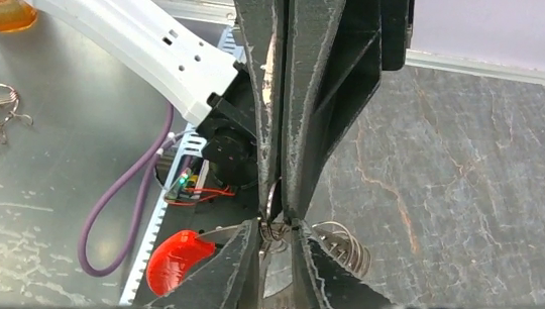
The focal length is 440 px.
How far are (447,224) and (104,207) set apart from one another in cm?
39.4

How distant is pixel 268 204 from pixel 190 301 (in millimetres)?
72

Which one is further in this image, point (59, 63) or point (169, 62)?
point (59, 63)

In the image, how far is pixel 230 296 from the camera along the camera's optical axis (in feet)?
0.274

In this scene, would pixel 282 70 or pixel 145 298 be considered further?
pixel 145 298

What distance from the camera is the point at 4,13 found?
0.634 metres

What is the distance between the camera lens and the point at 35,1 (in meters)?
0.384

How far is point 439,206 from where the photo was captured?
50.5 centimetres

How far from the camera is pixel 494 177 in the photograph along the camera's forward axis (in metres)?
0.528

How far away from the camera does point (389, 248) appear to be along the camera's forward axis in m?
0.475

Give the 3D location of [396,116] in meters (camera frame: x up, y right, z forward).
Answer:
(0.050, 0.165, 0.581)

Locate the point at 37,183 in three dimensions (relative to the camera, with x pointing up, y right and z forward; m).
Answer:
(-0.035, -0.278, 0.518)

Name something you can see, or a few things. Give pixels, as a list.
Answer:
- coiled wire [344, 247]
- red sleeve [178, 260]

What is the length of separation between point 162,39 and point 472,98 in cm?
42.7

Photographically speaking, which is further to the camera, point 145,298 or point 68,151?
point 68,151

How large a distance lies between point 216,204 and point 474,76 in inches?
16.20

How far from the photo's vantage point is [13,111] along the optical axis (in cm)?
57.5

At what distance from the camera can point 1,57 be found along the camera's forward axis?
0.635 m
